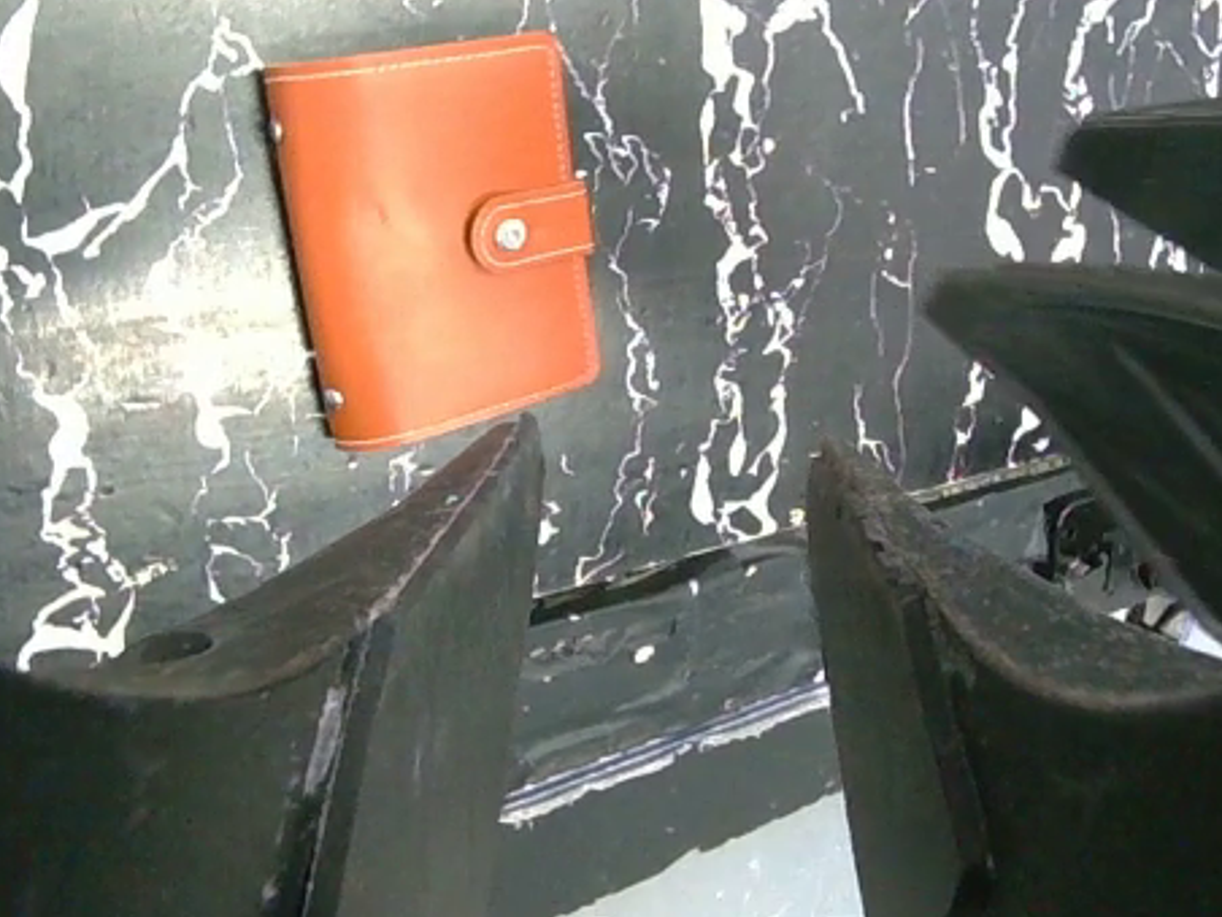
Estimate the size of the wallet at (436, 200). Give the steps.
True size: about 10.2 cm
Opposite edges: (410, 53), (476, 421)
Apparent size = sqrt((476 - 410)^2 + (421 - 53)^2) = 374 px
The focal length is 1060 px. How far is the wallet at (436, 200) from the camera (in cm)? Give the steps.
Depth = focal length * true size / apparent size = 1060 * 10.2 / 374 = 28.9 cm
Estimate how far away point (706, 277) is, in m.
0.359
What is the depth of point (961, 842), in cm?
7.2
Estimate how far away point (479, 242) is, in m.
0.287
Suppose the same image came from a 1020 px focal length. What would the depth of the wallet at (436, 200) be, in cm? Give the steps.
Depth = focal length * true size / apparent size = 1020 * 10.2 / 374 = 27.8 cm
